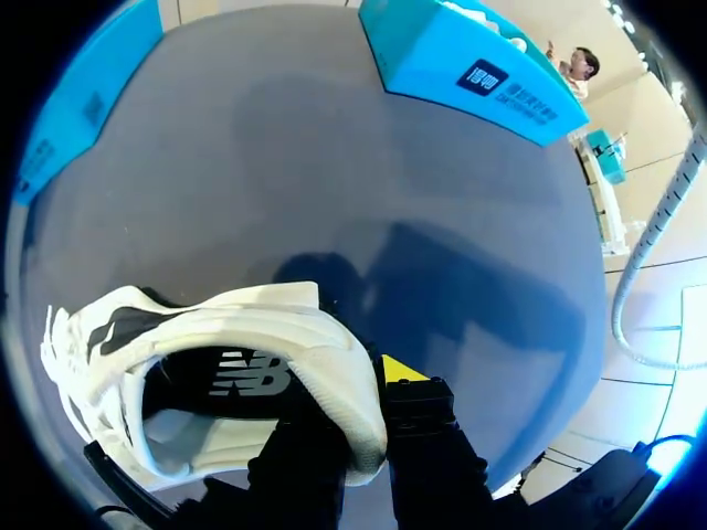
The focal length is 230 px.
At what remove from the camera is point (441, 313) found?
0.211 metres

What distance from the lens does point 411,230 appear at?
20.9 cm

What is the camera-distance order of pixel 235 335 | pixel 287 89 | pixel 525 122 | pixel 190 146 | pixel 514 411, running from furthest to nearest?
pixel 525 122
pixel 514 411
pixel 287 89
pixel 190 146
pixel 235 335

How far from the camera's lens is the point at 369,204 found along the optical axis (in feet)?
0.652

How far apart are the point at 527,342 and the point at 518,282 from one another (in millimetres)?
87

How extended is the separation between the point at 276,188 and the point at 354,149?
3.22 inches

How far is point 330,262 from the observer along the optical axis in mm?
184

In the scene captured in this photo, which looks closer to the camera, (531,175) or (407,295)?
(407,295)

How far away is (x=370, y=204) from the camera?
19.9 cm

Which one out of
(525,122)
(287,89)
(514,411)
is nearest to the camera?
(287,89)

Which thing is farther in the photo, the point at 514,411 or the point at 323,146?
the point at 514,411

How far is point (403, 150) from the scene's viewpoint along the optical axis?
216 millimetres

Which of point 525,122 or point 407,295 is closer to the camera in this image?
point 407,295

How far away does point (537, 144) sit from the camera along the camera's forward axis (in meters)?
0.322

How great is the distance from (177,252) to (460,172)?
297mm

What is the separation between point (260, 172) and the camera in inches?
6.73

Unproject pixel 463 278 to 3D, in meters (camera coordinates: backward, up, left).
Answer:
(-0.223, -0.007, -0.096)

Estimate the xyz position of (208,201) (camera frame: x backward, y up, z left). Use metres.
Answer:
(-0.155, 0.059, 0.135)

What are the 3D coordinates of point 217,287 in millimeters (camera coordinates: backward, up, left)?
(-154, -13, 119)

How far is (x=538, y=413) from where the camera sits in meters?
0.261

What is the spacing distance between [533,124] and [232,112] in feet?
1.436

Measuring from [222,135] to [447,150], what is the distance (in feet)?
0.802

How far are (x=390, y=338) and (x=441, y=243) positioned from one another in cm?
10.2
